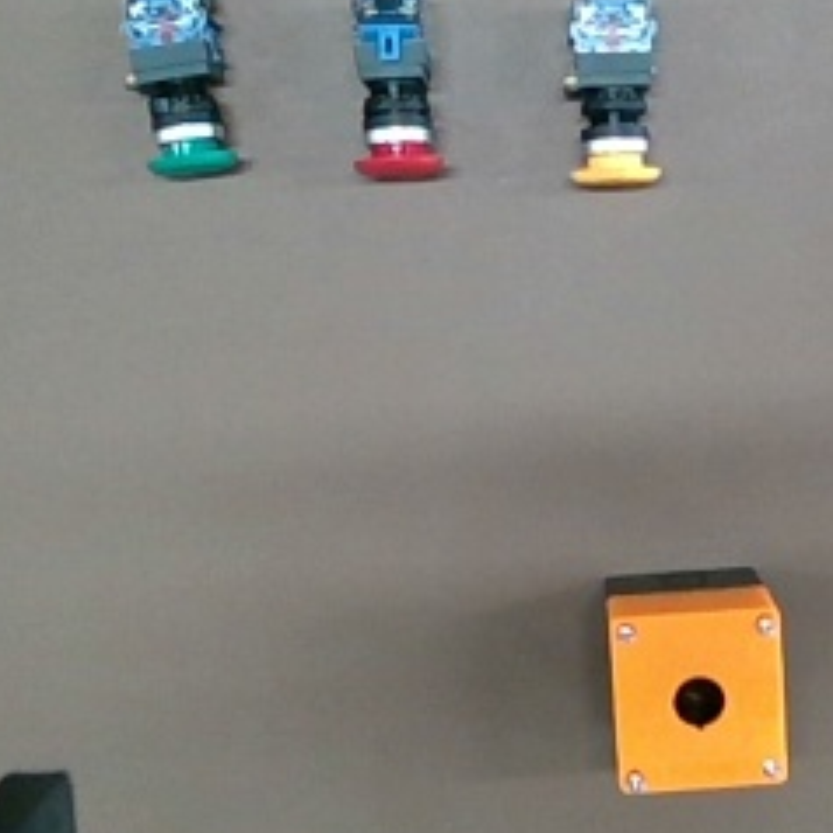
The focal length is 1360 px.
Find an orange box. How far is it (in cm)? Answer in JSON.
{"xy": [694, 635], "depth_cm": 56.9}
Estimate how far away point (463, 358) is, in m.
0.617
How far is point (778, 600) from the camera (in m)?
0.632
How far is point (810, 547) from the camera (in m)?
0.630
